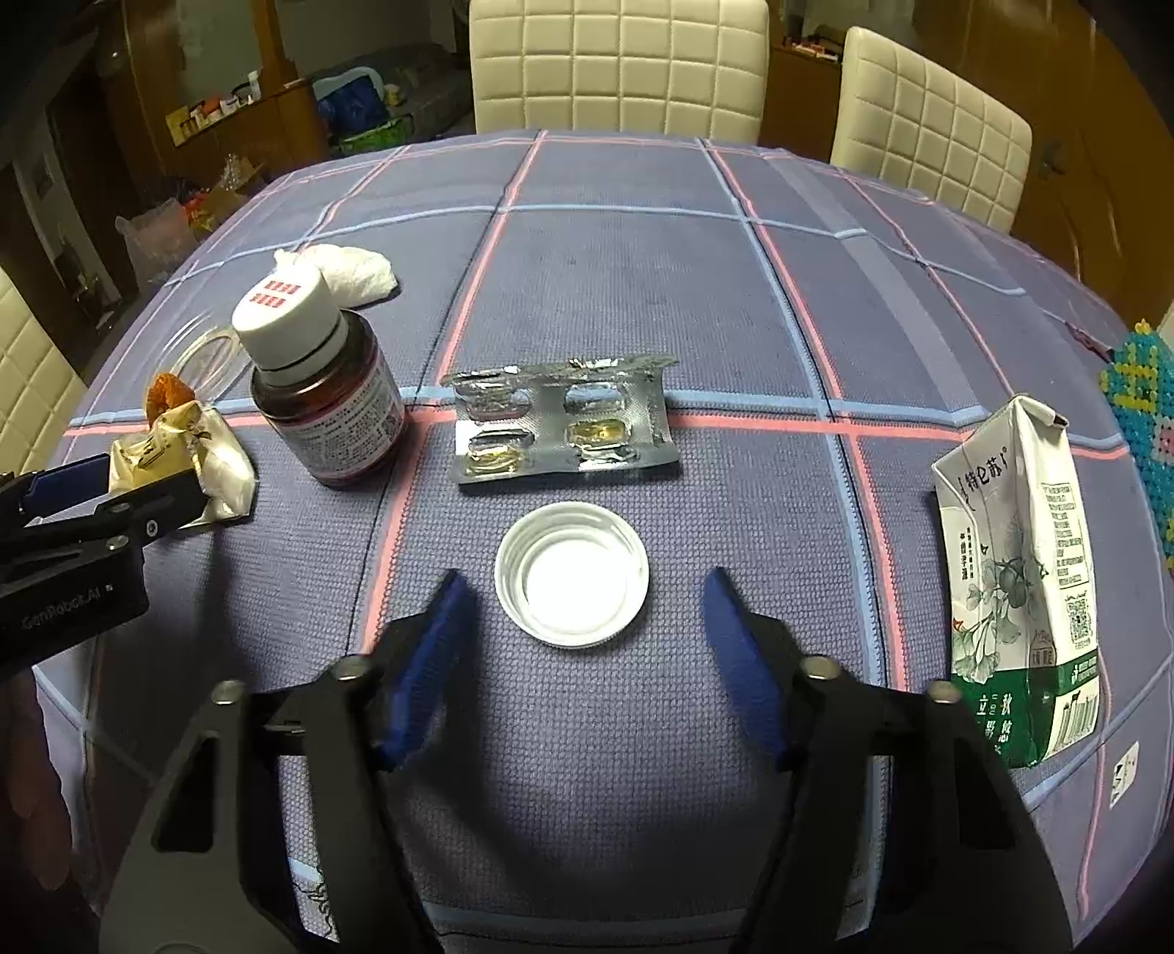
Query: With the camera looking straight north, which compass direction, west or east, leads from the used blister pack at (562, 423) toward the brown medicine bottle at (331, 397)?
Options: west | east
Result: west
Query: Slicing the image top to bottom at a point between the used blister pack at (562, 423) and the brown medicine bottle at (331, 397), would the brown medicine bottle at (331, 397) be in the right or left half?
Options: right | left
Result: left
